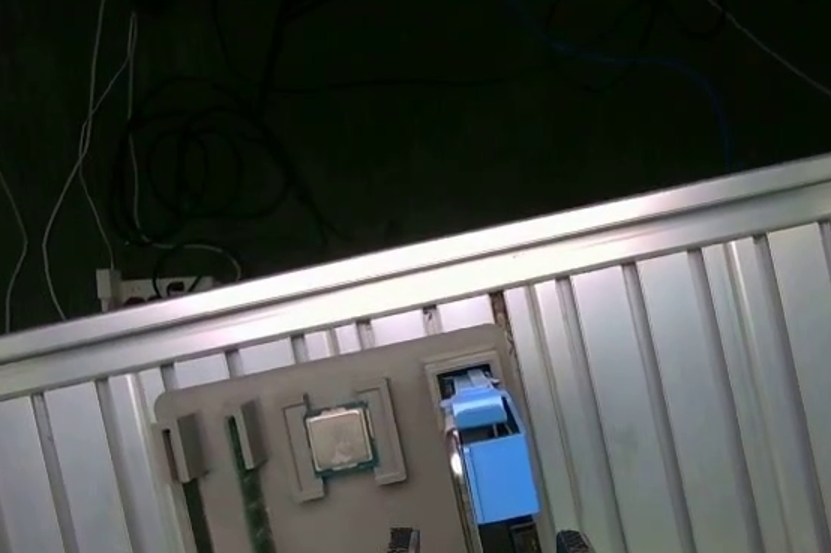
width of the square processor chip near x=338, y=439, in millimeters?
36
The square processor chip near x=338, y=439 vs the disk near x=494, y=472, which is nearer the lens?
disk
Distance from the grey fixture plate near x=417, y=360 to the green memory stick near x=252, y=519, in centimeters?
12.5
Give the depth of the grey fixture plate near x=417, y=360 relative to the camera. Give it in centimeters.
34.2
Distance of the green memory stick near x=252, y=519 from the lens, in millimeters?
321
